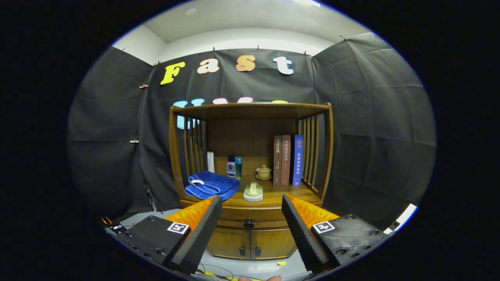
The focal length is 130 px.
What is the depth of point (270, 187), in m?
0.541
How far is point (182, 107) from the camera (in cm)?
37.2
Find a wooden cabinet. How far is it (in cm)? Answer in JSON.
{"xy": [250, 164], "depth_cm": 71.7}
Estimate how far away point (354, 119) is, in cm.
69.3
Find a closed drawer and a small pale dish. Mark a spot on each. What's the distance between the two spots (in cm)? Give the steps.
Closed drawer: pixel (250, 219), depth ≈ 37.5 cm
Small pale dish: pixel (253, 192), depth ≈ 42.6 cm
Gap in the image plane ≈ 10.6 cm
Depth gap = 42.6 - 37.5 = 5.1 cm
Straight-line distance = √(gap in the image plane² + depth gap²) = √(10.6² + 5.1²) = 11.8 cm
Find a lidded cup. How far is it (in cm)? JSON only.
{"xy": [264, 172], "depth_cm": 62.5}
